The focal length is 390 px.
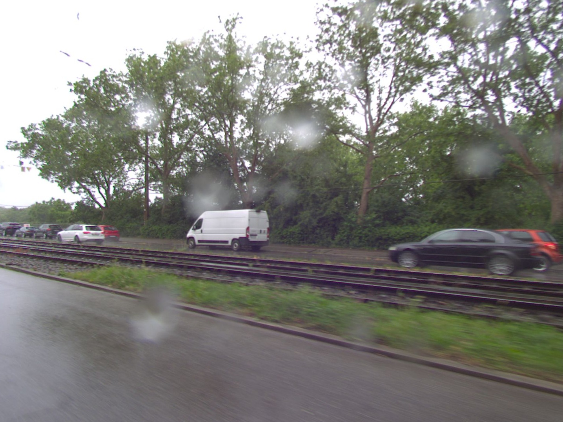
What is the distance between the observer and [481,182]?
2497 cm

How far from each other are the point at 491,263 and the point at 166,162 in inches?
1302

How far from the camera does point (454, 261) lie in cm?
1257

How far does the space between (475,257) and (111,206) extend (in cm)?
4500

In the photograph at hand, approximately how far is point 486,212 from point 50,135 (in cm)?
4276

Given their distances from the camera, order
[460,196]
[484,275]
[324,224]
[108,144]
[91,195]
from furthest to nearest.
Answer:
[91,195]
[108,144]
[324,224]
[460,196]
[484,275]

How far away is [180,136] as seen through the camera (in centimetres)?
3877

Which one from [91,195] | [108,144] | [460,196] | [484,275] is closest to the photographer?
[484,275]

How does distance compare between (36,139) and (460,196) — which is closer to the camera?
(460,196)

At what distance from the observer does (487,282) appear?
957 cm

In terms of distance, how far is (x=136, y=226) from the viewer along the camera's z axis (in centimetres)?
4101

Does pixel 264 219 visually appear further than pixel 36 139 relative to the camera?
No

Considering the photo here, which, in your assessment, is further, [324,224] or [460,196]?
[324,224]

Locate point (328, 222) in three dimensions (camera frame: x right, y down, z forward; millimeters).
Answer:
(3290, 744, 27409)

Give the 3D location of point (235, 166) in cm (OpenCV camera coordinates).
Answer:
(-397, -370, 3363)

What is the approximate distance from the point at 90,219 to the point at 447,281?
175 ft

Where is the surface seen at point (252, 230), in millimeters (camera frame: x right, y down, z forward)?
(-1756, 1107, 23022)

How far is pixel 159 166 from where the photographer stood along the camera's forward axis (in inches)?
1632

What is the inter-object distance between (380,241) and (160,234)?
22.1 metres

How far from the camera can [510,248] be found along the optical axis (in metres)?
11.8

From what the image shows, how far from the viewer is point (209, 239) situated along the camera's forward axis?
24590mm

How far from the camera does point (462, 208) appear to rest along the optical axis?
2229 cm

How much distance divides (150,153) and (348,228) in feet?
92.9
